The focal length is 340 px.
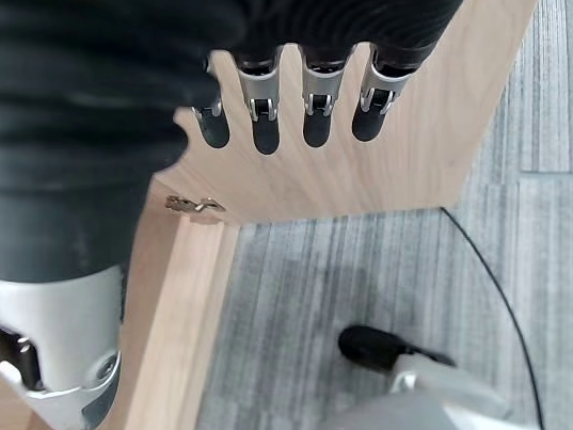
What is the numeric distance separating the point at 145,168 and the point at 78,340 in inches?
1.54

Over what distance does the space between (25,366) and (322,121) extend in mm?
155

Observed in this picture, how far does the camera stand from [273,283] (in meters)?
0.677

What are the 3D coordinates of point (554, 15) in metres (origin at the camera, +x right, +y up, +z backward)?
(0.507, 0.380, -0.688)

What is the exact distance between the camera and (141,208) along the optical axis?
0.224 ft

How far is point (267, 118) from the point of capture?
167 millimetres

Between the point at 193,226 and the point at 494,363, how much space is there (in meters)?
0.567

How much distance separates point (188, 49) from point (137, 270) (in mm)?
699

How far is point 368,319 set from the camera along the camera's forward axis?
61.8 cm

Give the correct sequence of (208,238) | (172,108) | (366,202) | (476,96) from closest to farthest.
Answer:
(172,108), (476,96), (366,202), (208,238)

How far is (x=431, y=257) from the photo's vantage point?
62.4cm

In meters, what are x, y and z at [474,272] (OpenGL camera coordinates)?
(0.312, -0.097, -0.602)

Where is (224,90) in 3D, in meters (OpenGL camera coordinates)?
(-0.055, 0.111, -0.293)

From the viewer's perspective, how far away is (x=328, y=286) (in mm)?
651

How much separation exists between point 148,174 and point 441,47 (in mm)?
263

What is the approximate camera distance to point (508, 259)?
0.596 metres

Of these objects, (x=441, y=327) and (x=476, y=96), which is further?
(x=441, y=327)

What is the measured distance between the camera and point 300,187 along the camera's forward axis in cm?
50.3

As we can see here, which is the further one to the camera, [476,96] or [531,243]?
[531,243]

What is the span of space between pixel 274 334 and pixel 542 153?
0.572 meters

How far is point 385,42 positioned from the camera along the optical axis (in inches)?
3.50

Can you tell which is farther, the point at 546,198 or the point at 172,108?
the point at 546,198

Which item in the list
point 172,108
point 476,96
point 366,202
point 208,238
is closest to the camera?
point 172,108
